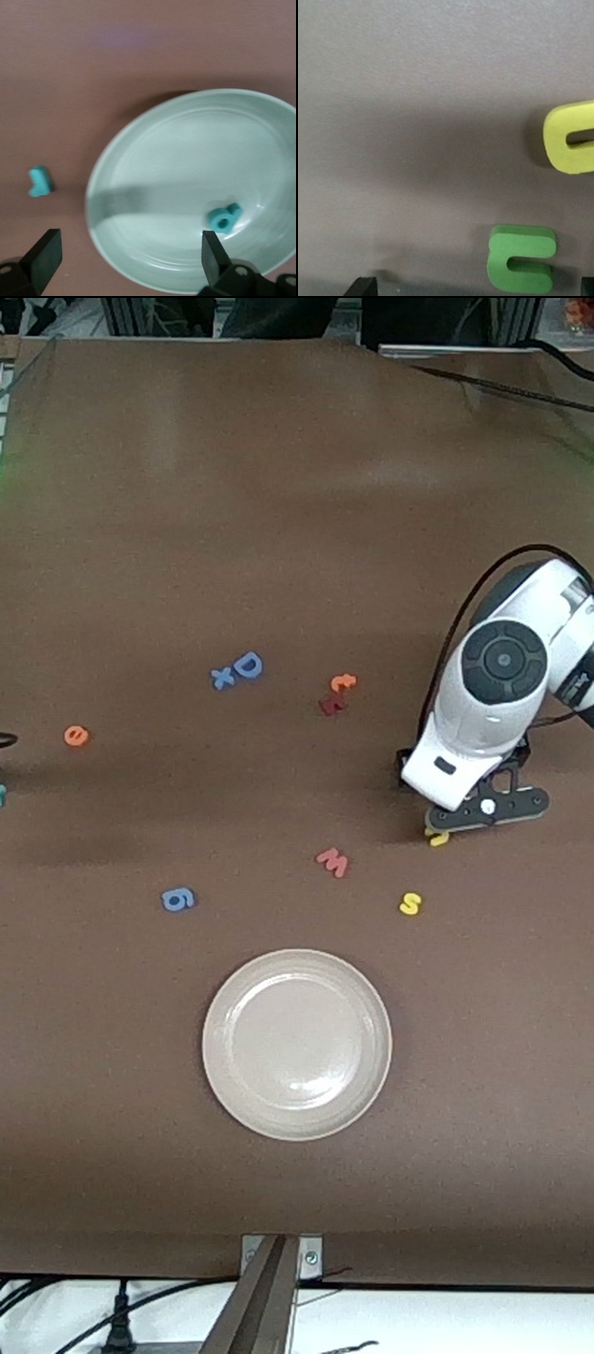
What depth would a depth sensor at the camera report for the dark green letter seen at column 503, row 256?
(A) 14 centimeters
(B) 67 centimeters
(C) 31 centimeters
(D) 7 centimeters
A
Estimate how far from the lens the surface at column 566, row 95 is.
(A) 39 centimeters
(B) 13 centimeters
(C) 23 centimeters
B
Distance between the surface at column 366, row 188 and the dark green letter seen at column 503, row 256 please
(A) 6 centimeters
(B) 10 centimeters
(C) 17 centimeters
A
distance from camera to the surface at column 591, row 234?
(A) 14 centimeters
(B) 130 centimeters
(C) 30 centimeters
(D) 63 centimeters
A
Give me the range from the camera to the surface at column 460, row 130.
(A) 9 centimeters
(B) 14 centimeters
B
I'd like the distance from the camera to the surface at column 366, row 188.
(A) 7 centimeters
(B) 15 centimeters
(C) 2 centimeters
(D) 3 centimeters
B
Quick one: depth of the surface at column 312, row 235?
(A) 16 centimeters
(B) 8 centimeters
A
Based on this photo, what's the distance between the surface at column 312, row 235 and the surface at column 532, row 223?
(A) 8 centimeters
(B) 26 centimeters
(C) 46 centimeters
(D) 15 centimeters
A
